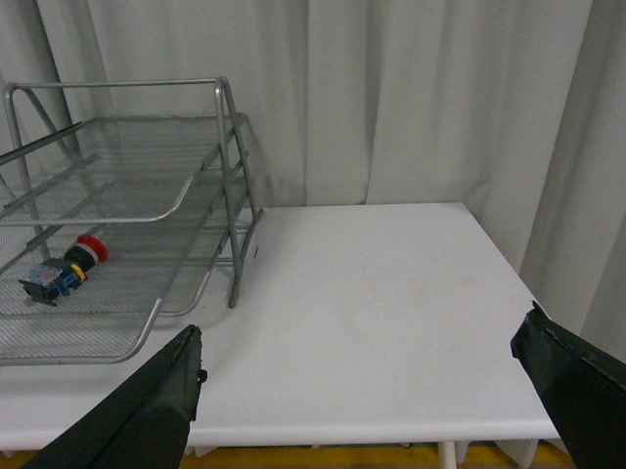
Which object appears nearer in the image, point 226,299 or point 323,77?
point 226,299

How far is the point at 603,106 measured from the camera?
58.2cm

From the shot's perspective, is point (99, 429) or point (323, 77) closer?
point (99, 429)

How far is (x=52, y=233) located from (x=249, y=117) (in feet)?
1.104

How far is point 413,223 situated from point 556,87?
0.955 feet

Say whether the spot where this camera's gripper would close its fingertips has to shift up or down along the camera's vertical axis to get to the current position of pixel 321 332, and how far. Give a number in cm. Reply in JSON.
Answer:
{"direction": "down", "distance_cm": 8.9}

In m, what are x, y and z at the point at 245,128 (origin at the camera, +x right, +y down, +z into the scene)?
(-0.115, -0.187, 0.655)

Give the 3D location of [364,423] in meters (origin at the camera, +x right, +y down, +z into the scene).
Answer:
(0.047, 0.172, 0.360)

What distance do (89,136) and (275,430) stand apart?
56.5cm

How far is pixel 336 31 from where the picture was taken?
1.879 ft

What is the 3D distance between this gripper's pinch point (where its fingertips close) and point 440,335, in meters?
0.391

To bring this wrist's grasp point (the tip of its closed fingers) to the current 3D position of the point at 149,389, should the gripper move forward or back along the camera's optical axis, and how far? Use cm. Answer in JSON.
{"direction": "back", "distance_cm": 2.5}

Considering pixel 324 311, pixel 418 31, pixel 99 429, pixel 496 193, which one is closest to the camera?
pixel 99 429

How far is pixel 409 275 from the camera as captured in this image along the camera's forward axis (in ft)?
1.830

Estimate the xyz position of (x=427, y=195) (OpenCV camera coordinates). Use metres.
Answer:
(0.215, -0.082, 0.733)

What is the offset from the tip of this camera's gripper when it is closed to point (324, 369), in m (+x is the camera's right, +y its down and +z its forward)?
(0.004, 0.117, 0.316)

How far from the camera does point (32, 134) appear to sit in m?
0.646

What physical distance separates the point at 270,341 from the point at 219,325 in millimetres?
70

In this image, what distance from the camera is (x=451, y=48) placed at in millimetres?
591

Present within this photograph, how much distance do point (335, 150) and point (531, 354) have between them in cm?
61.0

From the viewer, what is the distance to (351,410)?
1.222ft

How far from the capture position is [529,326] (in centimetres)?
9.6

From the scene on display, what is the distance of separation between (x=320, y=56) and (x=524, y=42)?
1.002 feet

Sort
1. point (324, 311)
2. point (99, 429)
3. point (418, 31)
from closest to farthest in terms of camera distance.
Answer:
point (99, 429) → point (324, 311) → point (418, 31)

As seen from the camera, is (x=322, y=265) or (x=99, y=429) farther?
(x=322, y=265)

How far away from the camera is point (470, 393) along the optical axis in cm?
38.4

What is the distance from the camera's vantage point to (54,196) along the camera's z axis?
0.528 metres
